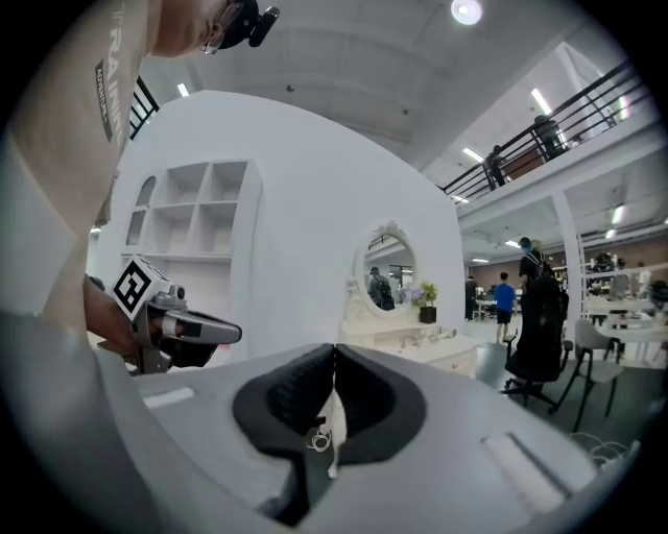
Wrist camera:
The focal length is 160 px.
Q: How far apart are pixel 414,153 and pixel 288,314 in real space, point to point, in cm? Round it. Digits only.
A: 590
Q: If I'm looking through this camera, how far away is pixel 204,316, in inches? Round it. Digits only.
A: 8
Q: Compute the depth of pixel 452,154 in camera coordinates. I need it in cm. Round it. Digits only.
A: 354
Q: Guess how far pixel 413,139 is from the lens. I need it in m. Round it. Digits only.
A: 3.95
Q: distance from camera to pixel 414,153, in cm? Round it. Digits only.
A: 420
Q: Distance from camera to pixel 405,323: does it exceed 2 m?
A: Nope
